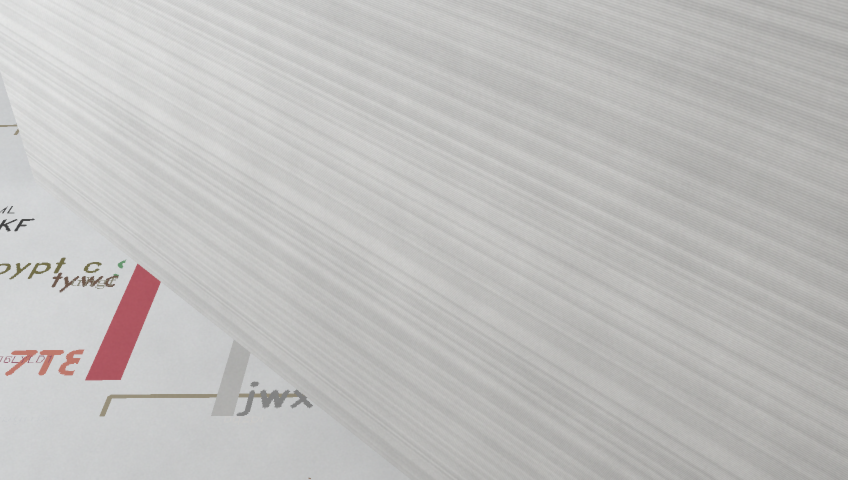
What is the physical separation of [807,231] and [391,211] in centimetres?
10.9

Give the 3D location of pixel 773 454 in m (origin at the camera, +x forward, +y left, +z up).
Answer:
(0.191, -0.062, -0.038)

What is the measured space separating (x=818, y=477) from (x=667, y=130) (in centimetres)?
6.6

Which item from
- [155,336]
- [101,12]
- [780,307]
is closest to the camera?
[780,307]

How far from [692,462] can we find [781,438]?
0.025 metres

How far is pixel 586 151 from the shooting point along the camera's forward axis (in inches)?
7.58

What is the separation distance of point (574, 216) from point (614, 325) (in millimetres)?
23

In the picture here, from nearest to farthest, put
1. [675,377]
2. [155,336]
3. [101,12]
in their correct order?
[675,377] < [101,12] < [155,336]

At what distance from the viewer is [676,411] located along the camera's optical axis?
0.673ft

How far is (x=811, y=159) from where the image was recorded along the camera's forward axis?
0.157m

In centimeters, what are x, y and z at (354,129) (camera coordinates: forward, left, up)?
(24.7, 1.6, 2.5)

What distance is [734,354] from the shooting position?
18.7 cm

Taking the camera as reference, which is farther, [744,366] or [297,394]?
[297,394]

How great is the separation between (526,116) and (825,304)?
0.210 feet

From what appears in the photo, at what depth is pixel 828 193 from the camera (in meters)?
0.158

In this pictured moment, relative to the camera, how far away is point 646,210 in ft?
0.615

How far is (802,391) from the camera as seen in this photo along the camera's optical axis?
0.586ft

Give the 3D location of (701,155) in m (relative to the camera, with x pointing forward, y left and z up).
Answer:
(0.173, -0.045, 0.014)

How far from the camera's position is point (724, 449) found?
200mm

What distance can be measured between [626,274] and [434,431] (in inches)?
3.97

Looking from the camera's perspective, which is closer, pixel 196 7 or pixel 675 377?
pixel 675 377

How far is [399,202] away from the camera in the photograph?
0.246 meters
